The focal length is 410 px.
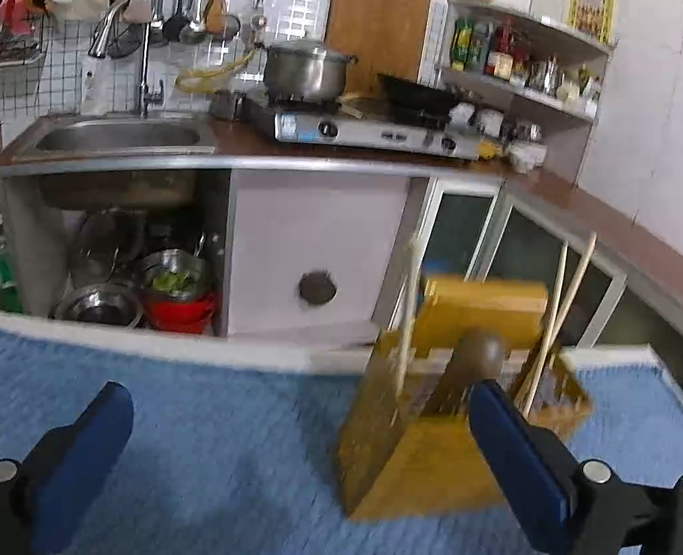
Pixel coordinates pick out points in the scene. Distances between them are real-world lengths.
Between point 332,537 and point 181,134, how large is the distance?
3.461 feet

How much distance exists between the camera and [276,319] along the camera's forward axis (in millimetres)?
1317

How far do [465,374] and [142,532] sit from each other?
24.6 cm

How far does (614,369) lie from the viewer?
496 millimetres

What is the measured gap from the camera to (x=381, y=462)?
0.224 meters

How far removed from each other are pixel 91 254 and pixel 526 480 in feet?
4.944

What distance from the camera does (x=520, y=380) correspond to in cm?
31.0

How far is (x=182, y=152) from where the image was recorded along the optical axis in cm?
85.5

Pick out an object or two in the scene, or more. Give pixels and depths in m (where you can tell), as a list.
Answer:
- steel sink [120, 140]
- fuzzy blue towel-like mat [179, 446]: 0.285 m

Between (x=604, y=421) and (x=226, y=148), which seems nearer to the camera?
(x=604, y=421)

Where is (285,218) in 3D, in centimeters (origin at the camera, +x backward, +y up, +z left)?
(-110.7, 16.1, 15.1)

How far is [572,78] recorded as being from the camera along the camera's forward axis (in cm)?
137.4

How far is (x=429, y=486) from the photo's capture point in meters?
0.246

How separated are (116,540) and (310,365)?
24.4 centimetres

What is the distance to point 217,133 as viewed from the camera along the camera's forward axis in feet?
3.488

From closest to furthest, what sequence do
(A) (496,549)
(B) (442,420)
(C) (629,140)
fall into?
(B) (442,420) < (A) (496,549) < (C) (629,140)

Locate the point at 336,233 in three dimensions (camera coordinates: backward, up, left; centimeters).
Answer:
(-121.8, 13.1, 1.5)

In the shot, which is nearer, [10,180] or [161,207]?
[10,180]
